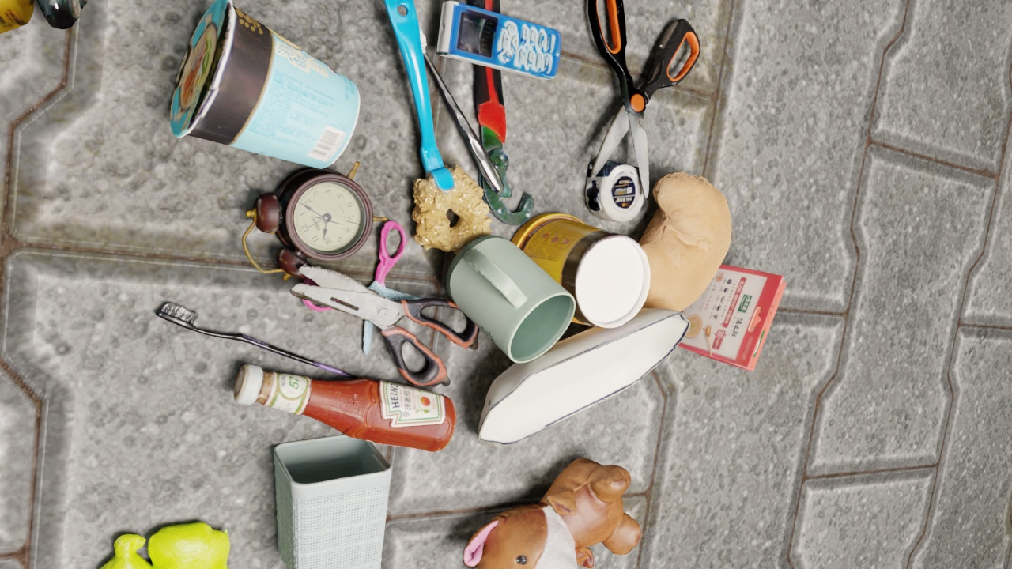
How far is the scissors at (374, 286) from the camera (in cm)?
68.9
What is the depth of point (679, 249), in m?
0.789
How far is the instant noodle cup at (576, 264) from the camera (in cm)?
74.6
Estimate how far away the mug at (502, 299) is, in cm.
67.6
